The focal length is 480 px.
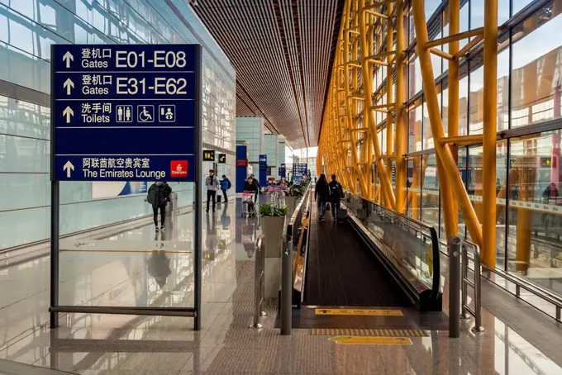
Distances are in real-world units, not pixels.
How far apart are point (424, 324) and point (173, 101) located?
362 cm

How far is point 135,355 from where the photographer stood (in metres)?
4.19

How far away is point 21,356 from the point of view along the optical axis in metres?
4.16

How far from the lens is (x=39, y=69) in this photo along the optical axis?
10703mm

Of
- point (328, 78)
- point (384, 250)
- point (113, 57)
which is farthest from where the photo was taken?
point (328, 78)

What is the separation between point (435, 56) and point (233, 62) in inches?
922

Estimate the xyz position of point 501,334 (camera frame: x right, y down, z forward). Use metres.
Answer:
(2.22, 1.48, 4.87)

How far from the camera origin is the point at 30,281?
7.22 metres

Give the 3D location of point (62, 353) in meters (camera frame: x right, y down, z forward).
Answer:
(-1.92, 1.46, 4.24)

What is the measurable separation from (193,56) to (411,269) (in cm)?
423

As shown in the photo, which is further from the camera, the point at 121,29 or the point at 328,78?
the point at 328,78

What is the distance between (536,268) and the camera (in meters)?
8.09

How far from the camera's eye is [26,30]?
1023 centimetres

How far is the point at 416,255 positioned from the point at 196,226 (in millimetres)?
3348

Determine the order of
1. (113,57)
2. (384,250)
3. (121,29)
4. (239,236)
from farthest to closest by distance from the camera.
(121,29), (239,236), (384,250), (113,57)

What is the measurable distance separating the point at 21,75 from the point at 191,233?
5.74 metres

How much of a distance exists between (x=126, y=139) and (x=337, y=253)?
670 centimetres

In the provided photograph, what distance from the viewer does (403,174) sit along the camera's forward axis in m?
16.9

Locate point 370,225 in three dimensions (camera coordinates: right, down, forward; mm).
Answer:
(2153, 903, 11617)

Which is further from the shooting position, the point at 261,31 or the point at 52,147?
the point at 261,31

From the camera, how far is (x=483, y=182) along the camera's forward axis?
27.2 feet

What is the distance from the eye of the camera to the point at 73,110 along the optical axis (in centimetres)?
503

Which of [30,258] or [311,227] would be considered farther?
[311,227]
